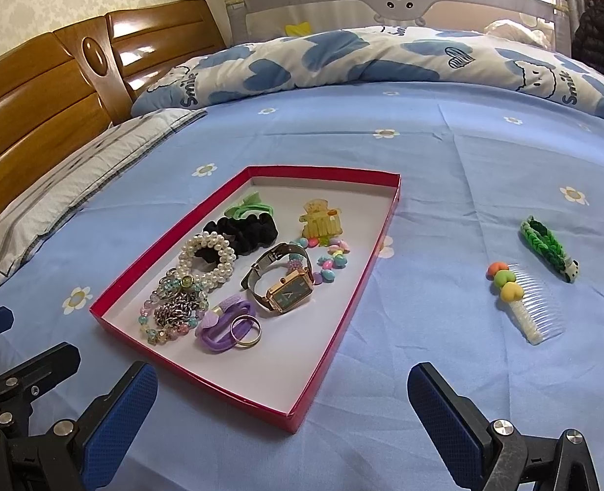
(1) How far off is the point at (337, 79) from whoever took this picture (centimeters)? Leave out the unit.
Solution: 82.6
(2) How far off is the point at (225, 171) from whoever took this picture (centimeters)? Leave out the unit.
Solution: 47.0
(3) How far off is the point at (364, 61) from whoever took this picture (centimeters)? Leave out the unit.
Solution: 76.6
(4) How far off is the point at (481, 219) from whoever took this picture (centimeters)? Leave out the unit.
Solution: 28.5
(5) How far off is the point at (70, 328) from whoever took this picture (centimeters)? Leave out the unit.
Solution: 23.8
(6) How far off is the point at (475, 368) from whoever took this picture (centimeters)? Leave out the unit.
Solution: 16.4
